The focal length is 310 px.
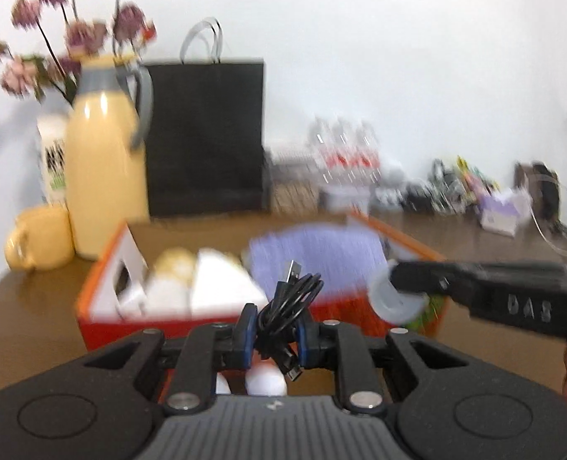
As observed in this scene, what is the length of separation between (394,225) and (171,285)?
523 mm

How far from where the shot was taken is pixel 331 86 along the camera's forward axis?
0.701 meters

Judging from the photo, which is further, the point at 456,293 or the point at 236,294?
the point at 236,294

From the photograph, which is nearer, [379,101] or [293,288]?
[293,288]

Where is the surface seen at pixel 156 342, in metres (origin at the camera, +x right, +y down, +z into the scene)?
(-0.039, 0.034, 0.086)

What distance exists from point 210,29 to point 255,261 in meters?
0.565

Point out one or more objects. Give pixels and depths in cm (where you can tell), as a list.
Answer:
- black paper bag (205, 134): 56.0 cm
- yellow jug (105, 155): 38.6 cm
- orange box (130, 328)
- brown table (23, 313): 25.9 cm
- translucent white tape roll (393, 301): 18.4 cm
- purple cloth (320, 253): 29.9 cm

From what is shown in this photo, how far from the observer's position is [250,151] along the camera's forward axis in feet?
1.926

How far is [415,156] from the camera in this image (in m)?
0.827

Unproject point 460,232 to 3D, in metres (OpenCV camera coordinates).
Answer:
(0.402, 0.004, 0.625)

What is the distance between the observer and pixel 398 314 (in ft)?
0.604

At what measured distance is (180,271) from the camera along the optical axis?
0.283 meters

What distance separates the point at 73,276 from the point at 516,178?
53.94 inches

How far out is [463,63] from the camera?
2.523ft

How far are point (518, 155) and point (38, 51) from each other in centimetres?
157.9

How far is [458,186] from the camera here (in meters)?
0.793

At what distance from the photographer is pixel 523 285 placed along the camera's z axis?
0.308 ft

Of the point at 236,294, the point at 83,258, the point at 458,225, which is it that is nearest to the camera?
the point at 236,294
